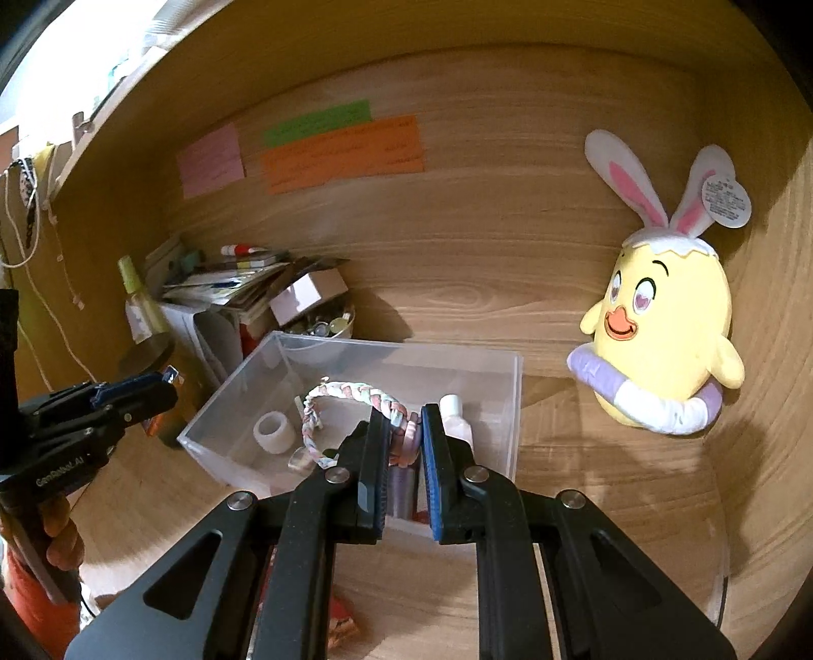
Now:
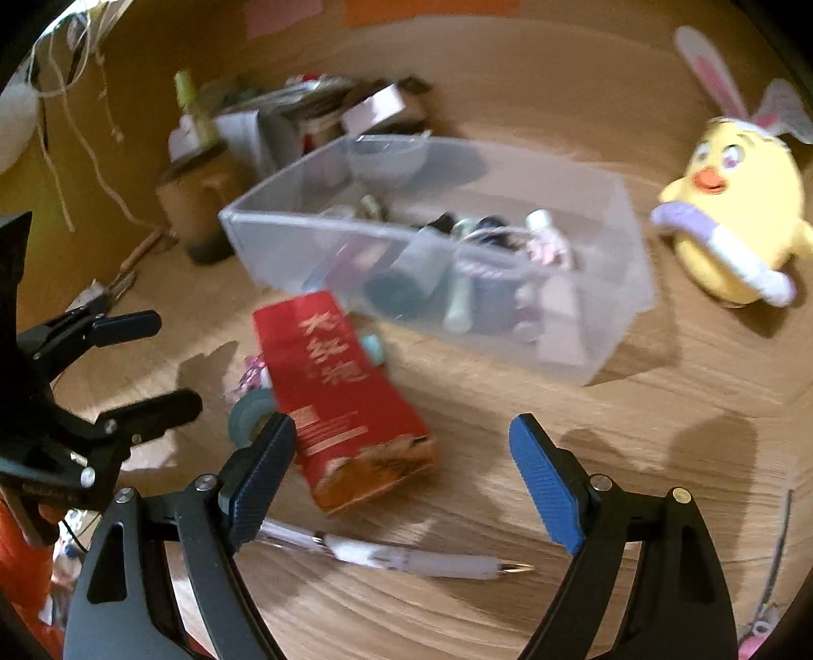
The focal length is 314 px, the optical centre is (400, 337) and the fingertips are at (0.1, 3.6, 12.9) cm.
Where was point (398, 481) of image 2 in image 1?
[334, 643]
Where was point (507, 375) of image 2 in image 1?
[416, 562]
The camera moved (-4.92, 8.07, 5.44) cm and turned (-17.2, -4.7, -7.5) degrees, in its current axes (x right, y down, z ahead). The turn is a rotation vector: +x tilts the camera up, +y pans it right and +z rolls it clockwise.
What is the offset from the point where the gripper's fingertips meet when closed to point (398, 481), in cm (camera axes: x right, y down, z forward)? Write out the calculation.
Match in image 1: (334, 643)
Lens distortion: too large to triangulate
Depth by eye ≈ 12.0 cm
Right of the camera ≈ -0.1 cm
Down from the camera ≈ 5.9 cm
From the fingertips = (right, down, depth) − fingertips = (-0.1, 5.9, 12.0) − (0.1, 3.6, 12.9) = (-0.2, 2.3, -0.9) cm
Between the fingers? no
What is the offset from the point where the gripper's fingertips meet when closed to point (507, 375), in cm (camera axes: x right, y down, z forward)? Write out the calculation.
Match in image 1: (416, 562)
Lens distortion: too large to triangulate
Depth by eye ≈ 16.9 cm
Right of the camera ≈ 6.0 cm
Down from the camera ≈ 2.1 cm
From the fingertips = (right, down, depth) − fingertips = (6.0, 2.1, 16.9) − (0.1, 3.6, 12.9) = (5.9, -1.5, 4.0) cm
Between the fingers? no
